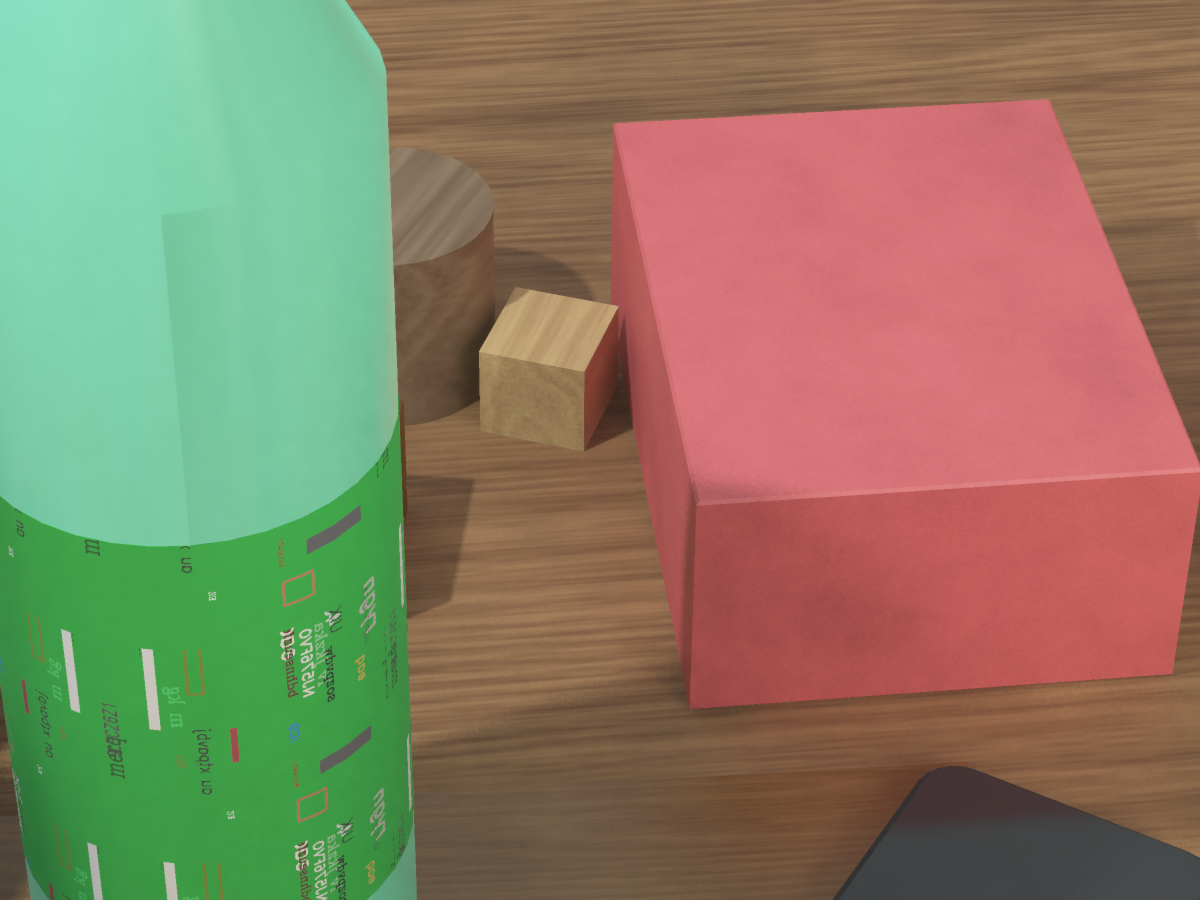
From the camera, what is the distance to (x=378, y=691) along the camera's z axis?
0.70 m

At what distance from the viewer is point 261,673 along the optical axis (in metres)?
0.67

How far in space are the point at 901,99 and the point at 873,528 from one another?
0.29 metres

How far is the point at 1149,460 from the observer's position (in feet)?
2.66

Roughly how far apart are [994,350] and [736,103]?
241mm

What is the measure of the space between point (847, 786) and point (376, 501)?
0.635ft

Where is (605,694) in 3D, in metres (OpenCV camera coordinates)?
(0.001, 0.062, 0.843)

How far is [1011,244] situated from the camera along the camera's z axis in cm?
88.3

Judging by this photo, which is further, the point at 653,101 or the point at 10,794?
the point at 653,101

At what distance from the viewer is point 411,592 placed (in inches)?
34.40

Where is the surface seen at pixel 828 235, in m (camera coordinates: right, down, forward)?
(0.061, -0.057, 0.886)

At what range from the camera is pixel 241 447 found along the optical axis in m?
0.63

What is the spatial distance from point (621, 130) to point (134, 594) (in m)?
0.31

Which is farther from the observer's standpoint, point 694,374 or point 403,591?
point 694,374

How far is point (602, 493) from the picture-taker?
2.976ft

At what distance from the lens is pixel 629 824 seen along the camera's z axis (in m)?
0.81

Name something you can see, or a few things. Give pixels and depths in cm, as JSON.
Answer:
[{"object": "box", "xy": [893, 406], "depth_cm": 82.7}]

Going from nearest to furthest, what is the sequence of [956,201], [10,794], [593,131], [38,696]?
[38,696]
[10,794]
[956,201]
[593,131]
